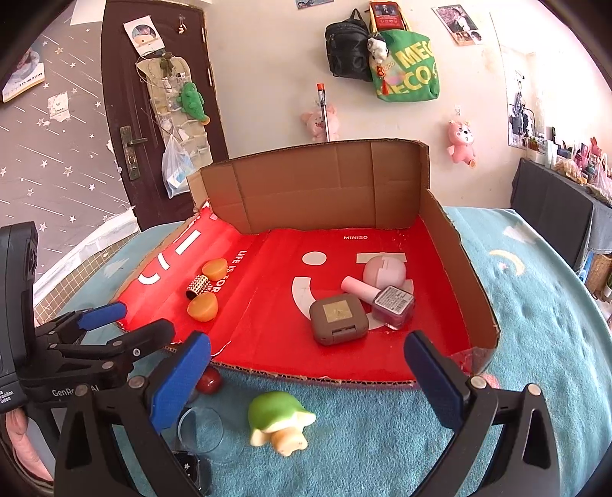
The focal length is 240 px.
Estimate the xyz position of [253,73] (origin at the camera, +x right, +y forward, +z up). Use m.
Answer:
(-0.310, 1.009, 1.125)

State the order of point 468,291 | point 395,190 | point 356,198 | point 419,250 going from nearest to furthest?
1. point 468,291
2. point 419,250
3. point 395,190
4. point 356,198

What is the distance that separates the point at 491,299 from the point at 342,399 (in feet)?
0.637

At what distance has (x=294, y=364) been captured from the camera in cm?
18.4

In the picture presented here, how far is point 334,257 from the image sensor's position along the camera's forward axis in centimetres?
30.8

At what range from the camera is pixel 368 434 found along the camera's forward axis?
0.129m

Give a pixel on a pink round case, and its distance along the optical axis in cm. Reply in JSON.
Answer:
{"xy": [384, 271], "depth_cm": 23.0}

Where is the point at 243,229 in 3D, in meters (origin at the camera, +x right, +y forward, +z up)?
(-0.112, 0.402, 0.063)

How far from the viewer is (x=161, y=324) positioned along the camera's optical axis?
5.22 inches

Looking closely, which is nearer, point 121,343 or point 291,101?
point 121,343

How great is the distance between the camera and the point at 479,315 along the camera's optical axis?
0.126 m

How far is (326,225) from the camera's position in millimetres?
365

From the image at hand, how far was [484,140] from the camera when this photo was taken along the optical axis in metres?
0.862

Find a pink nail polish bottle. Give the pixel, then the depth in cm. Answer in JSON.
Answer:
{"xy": [391, 303], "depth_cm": 19.8}

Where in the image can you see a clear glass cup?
(202, 430)

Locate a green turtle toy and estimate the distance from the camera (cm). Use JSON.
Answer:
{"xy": [277, 418], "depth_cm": 12.2}

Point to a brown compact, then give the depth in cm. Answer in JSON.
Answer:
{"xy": [339, 318], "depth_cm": 19.6}

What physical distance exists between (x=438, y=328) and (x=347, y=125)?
1.221 m

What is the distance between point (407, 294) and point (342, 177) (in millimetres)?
194

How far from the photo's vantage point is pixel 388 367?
0.167 meters

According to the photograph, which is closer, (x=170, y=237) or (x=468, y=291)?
(x=468, y=291)

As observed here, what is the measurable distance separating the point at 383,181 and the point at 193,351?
0.306 metres
